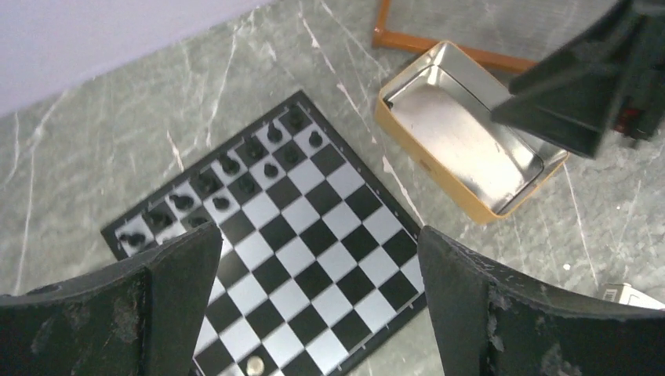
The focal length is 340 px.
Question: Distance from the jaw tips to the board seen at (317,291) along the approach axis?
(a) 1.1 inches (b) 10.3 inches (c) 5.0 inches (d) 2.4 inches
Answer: d

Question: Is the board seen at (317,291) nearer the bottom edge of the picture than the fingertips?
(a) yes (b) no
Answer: a

